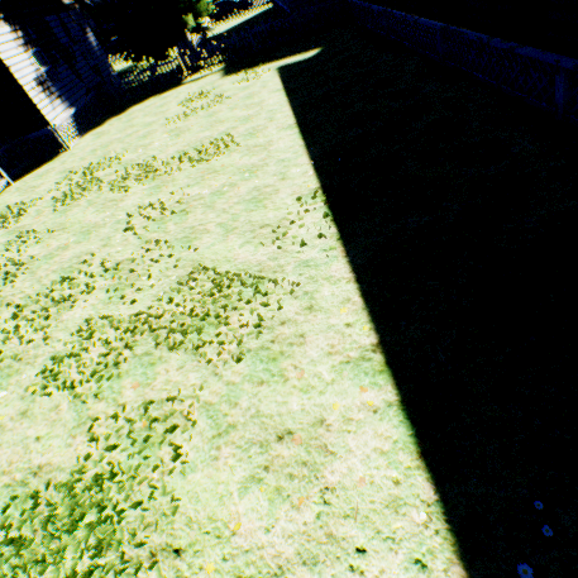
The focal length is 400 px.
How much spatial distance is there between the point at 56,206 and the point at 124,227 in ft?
13.3

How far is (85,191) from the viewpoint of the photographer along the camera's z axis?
40.4 feet

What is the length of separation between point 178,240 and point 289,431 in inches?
194

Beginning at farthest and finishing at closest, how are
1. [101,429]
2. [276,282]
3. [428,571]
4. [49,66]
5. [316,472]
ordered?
1. [49,66]
2. [276,282]
3. [101,429]
4. [316,472]
5. [428,571]

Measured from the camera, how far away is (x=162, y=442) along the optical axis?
4.69 meters

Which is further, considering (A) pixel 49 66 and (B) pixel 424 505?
(A) pixel 49 66

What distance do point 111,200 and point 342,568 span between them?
402 inches

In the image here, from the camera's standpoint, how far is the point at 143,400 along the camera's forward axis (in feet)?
17.3

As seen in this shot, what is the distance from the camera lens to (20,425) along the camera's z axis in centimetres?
581

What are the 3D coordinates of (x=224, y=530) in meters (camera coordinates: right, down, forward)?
(-0.52, 2.04, 3.78)

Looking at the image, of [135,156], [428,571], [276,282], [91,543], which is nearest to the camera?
[428,571]

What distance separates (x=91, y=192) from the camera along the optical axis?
39.4 feet

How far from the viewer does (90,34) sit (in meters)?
22.5

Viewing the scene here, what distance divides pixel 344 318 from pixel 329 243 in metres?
1.60

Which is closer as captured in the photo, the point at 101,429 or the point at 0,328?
the point at 101,429

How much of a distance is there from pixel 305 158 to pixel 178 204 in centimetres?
301

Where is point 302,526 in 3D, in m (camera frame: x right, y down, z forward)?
(0.14, 1.92, 3.53)

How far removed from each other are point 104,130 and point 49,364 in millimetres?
14545

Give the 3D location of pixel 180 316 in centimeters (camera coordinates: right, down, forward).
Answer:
(-155, 37, 622)

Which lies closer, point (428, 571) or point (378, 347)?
point (428, 571)

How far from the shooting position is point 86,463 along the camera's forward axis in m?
4.92

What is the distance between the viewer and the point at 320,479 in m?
3.73

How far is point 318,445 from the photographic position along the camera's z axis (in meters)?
3.95
